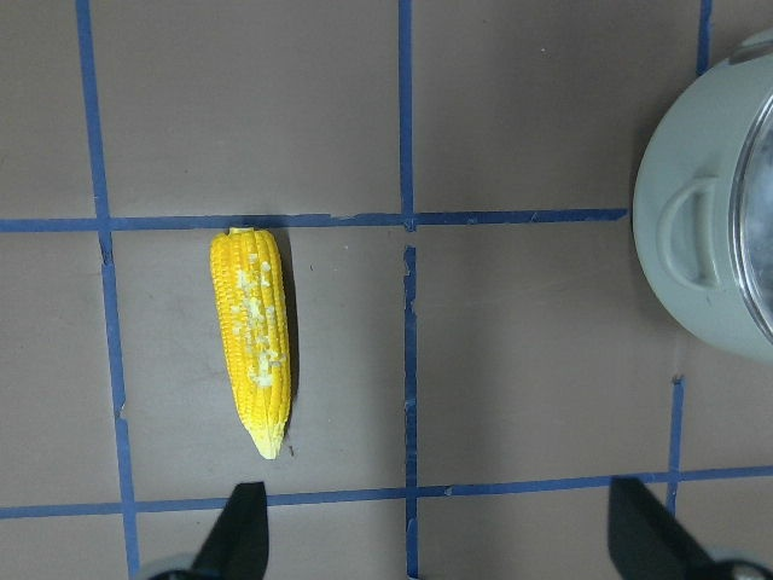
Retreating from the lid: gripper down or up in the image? down
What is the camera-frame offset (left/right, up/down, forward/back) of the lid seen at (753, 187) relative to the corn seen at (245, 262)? 32.2 centimeters right, then 4.2 centimeters up, then 6.5 centimeters back
